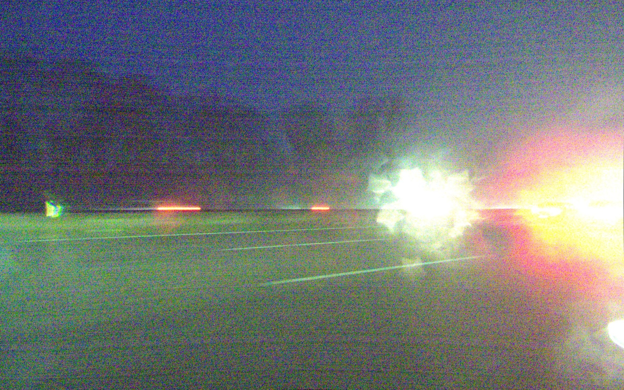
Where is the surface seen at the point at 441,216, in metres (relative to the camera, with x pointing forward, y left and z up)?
(20.81, -8.28, -1.23)

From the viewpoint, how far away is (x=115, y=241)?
31.0ft

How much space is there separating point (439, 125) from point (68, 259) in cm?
1993

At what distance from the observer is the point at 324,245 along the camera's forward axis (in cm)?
958

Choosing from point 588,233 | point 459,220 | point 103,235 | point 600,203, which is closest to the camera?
point 103,235

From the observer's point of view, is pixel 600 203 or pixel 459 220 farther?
pixel 459 220

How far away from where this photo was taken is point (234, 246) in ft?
29.5

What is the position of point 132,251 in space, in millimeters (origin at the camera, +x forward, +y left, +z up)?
(7978, 4543, -1306)

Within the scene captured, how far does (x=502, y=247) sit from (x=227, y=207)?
12.4 metres

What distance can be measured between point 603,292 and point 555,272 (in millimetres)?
1389

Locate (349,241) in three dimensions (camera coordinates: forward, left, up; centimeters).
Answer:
(1048, -115, -139)

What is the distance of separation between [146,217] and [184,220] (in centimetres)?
137

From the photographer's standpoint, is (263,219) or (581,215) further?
(581,215)

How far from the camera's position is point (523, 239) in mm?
11820

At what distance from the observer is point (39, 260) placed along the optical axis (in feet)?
22.6

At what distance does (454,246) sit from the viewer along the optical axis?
9804 millimetres

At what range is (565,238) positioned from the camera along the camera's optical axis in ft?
41.0

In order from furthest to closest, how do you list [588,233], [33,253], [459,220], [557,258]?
[459,220] → [588,233] → [557,258] → [33,253]

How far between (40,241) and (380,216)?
14.7 metres

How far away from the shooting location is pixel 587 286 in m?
5.61

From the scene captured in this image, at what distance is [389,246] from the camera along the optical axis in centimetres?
956

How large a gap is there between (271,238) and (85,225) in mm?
6569

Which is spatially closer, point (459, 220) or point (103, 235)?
point (103, 235)
